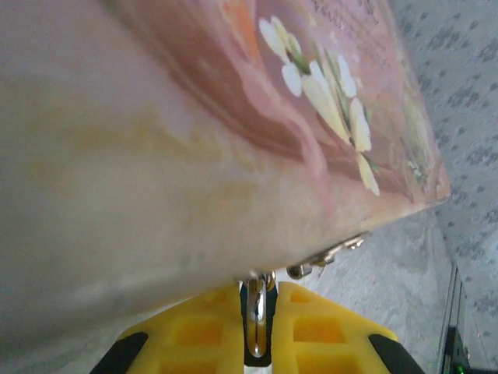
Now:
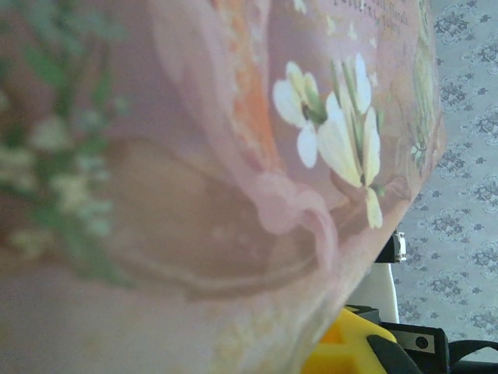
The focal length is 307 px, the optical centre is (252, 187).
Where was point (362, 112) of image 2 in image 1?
moved
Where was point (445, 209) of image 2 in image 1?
out of view
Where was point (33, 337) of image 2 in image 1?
out of view
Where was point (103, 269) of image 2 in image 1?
out of view
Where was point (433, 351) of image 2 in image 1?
out of view
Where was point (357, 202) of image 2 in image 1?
moved
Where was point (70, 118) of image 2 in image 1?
out of view
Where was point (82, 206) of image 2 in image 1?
out of view
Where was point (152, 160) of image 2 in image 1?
out of view
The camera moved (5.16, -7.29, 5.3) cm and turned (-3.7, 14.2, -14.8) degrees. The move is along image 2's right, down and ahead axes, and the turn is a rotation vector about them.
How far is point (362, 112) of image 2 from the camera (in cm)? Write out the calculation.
Same point in image 1: it moved, so can't triangulate
Depth by eye ≈ 8.1 cm
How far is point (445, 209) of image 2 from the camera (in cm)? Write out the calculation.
Same point in image 1: out of view, so can't triangulate
Depth by eye ≈ 54.7 cm
